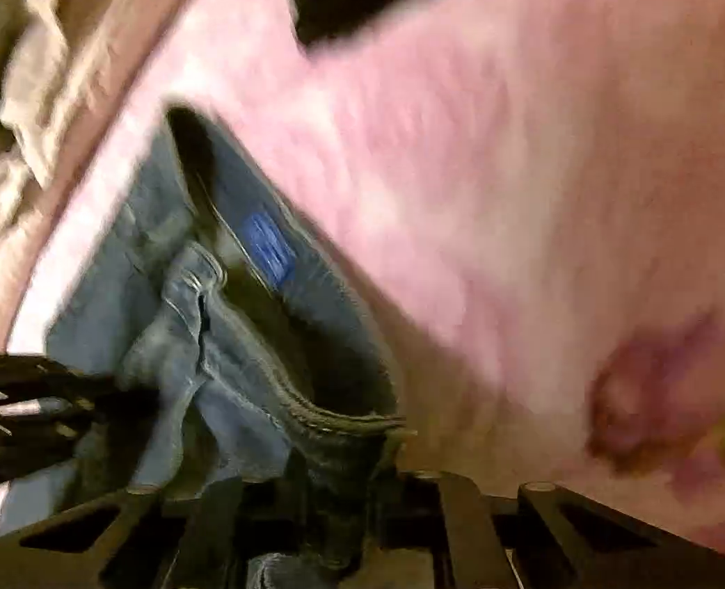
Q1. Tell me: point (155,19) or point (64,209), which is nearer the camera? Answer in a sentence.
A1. That's point (155,19).

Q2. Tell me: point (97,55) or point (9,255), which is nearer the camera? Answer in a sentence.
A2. That's point (97,55).

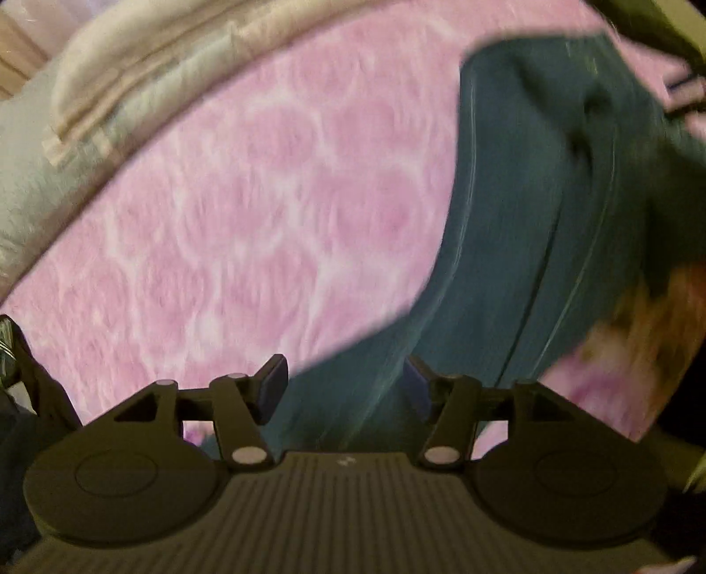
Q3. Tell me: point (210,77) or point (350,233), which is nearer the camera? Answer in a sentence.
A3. That's point (350,233).

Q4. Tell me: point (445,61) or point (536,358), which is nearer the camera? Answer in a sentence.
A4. That's point (536,358).

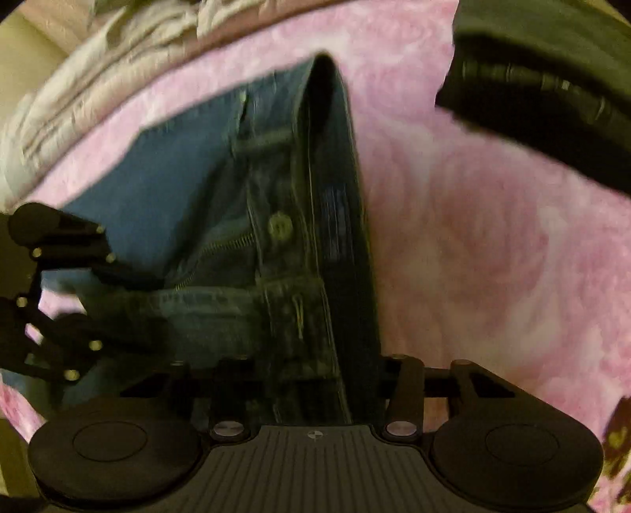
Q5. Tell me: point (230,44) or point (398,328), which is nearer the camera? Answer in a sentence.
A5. That's point (398,328).

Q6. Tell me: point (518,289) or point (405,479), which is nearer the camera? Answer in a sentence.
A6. That's point (405,479).

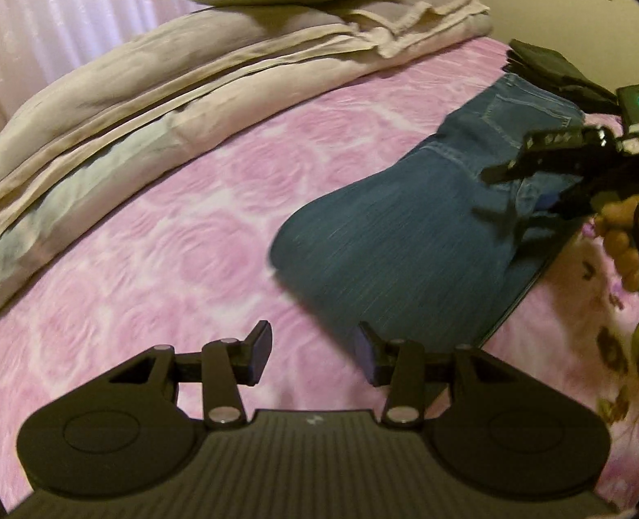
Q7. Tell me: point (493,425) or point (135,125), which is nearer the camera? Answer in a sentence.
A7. That's point (493,425).

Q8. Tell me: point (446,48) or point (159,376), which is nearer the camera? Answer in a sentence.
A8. That's point (159,376).

